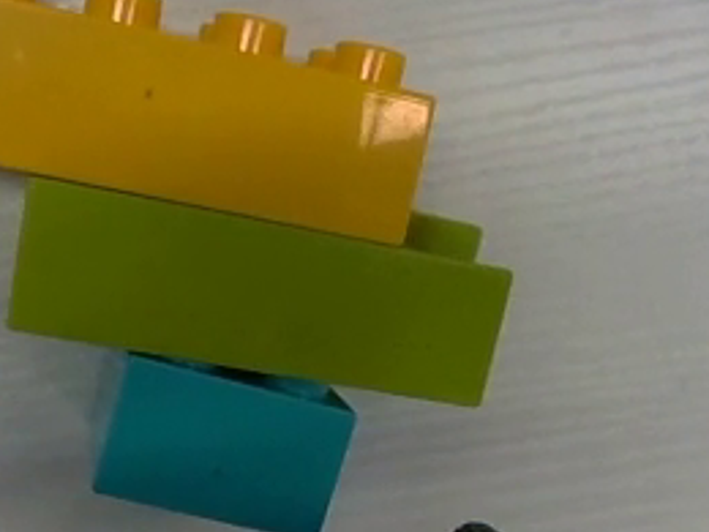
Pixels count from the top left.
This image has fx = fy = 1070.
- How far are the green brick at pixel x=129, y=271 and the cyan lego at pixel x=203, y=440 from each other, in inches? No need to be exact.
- 1 inch.
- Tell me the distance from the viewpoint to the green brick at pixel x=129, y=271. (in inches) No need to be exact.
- 5 inches.
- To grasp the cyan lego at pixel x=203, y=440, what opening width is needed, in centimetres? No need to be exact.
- 2 centimetres.
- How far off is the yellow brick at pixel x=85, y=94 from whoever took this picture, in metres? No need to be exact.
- 0.13 metres.
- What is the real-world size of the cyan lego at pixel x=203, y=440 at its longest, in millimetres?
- 32 millimetres.
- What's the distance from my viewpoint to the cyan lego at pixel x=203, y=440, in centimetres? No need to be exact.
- 14 centimetres.
